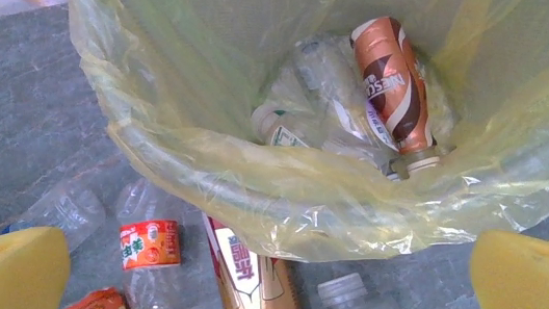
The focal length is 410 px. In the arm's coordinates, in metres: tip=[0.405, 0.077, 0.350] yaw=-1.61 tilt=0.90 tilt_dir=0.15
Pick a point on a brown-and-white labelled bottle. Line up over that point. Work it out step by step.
Brown-and-white labelled bottle: pixel (394, 82)
Spot straight below the gripper: (306, 257)
Offset right in the picture ≈ 0.059 m
Offset up in the picture ≈ 0.164 m
Picture right, in the arm's axes = (cos(yaw), sin(yaw)) = (cos(-1.61), sin(-1.61)) = (-0.039, -0.999)
Picture up, in the arm's axes = (-sin(yaw), cos(yaw)) = (0.999, -0.039)
Move = offset right × picture right + offset up × picture up = 0.059 × (-0.039, -0.999) + 0.164 × (0.999, -0.039) = (0.162, -0.065) m
New position = tip + move = (0.405, 0.077) + (0.162, -0.065) = (0.567, 0.012) m
Length of the move = √(0.162² + (-0.065)²) = 0.175 m
Lined up already (within 0.02 m)? 0.175 ≥ 0.02, so no
